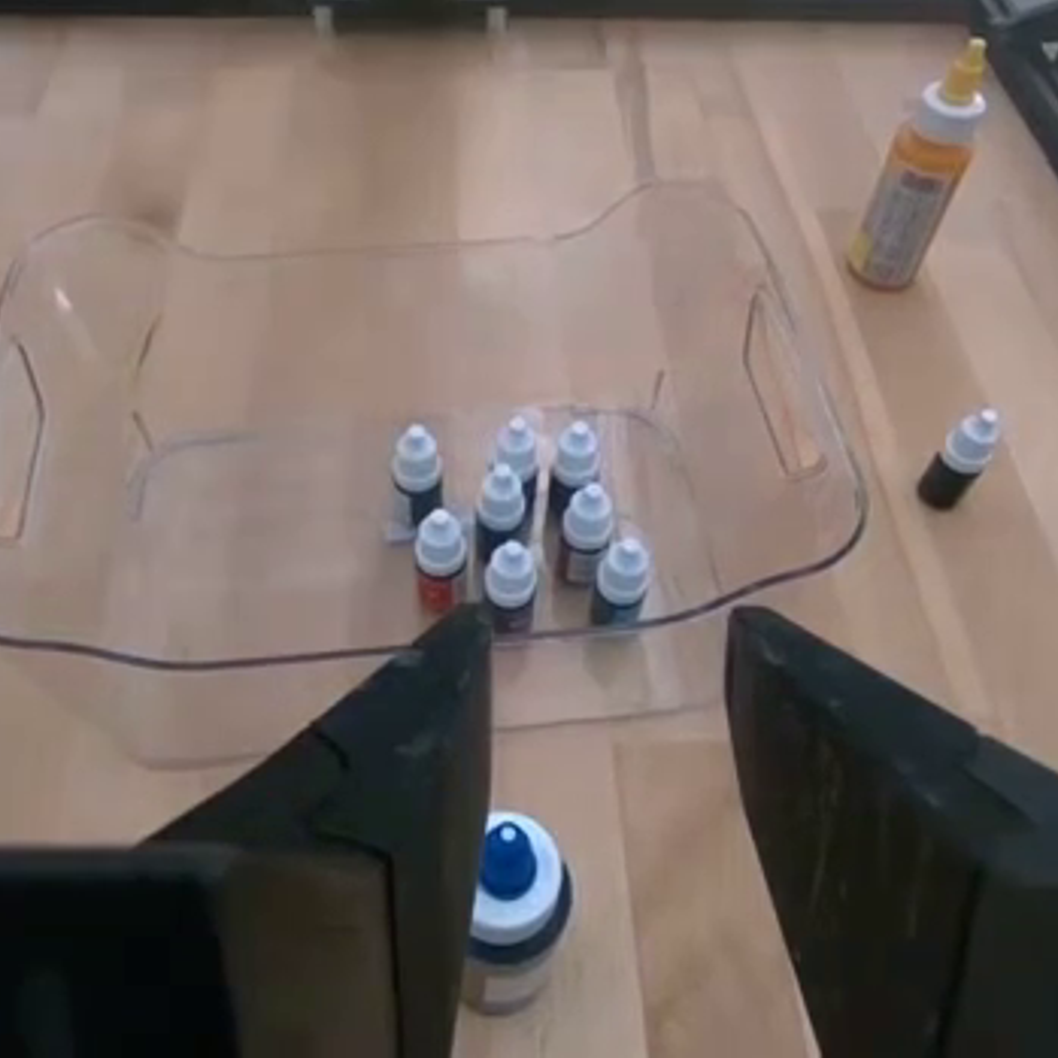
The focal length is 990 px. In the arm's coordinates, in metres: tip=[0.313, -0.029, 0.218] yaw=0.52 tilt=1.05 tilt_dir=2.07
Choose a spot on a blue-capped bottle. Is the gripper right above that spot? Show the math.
Blue-capped bottle: pixel (510, 892)
Going straight down, the gripper lands: below the picture
Offset right in the picture ≈ -0.006 m
Offset up in the picture ≈ 0.024 m
Picture right, in the arm's axes = (cos(yaw), sin(yaw)) = (cos(0.52), sin(0.52)) = (0.868, 0.497)
Picture up, in the arm's axes = (-sin(yaw), cos(yaw)) = (-0.497, 0.868)
Move = offset right × picture right + offset up × picture up = -0.006 × (0.868, 0.497) + 0.024 × (-0.497, 0.868) = (-0.017, 0.018) m
Target = tip + move = (0.313, -0.029) + (-0.017, 0.018) = (0.296, -0.011) m
Length of the move = √((-0.017)² + 0.018²) = 0.025 m
Lined up (within 0.02 m)? 0.025 ≥ 0.02, so no
